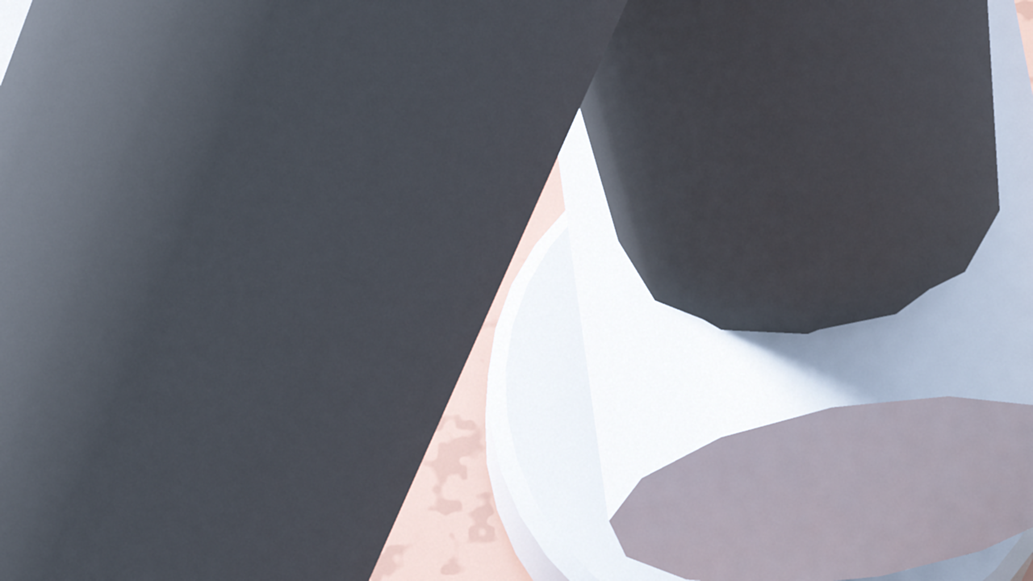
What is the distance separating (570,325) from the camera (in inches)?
36.47

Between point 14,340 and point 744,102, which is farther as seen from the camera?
point 744,102

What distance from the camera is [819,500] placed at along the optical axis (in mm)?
826

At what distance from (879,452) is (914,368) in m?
0.029

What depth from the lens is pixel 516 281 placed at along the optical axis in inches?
36.79

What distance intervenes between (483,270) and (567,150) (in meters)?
0.280

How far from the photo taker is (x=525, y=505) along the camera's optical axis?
90.9cm

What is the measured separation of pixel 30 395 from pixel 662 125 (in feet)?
0.583

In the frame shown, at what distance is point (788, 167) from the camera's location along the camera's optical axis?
711mm

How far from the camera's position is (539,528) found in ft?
2.974

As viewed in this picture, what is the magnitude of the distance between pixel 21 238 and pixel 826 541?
12.82 inches

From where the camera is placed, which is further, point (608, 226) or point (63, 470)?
point (608, 226)

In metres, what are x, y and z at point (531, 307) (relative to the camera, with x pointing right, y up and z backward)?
(0.004, -0.004, -0.928)

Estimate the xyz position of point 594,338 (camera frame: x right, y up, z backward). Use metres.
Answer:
(0.017, -0.011, -0.832)

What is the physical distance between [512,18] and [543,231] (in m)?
0.435

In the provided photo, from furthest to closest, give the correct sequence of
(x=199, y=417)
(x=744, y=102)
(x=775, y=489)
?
(x=775, y=489) → (x=744, y=102) → (x=199, y=417)

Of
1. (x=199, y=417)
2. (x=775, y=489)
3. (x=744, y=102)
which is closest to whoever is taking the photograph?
(x=199, y=417)

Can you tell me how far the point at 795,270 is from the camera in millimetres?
754

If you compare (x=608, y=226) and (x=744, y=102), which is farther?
(x=608, y=226)

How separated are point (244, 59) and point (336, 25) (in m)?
0.015

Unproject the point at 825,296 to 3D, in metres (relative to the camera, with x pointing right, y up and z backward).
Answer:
(0.063, -0.001, -0.769)

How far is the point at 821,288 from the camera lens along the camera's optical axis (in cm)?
76.5

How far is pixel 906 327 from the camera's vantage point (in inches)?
30.90
